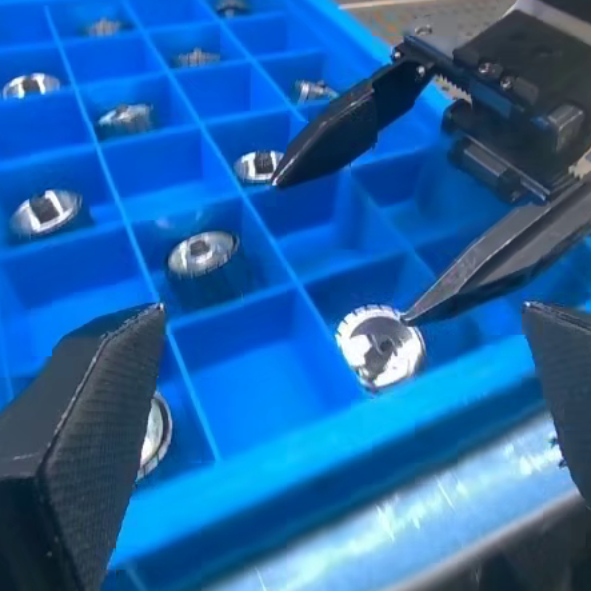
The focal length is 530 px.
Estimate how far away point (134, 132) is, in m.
0.29
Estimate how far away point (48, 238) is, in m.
0.24
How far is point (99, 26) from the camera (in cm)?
35.7
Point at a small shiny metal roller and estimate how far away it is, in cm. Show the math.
Position in the image: (36, 83)
Endpoints: (2, 89), (59, 80)
Apparent size = √((59 − 2)² + (89 − 80)²) = 58 px
Physical size ≈ 3.2 cm
Distance = focal length × physical size / apparent size = 530 × 3.2 / 58 = 29.2 cm
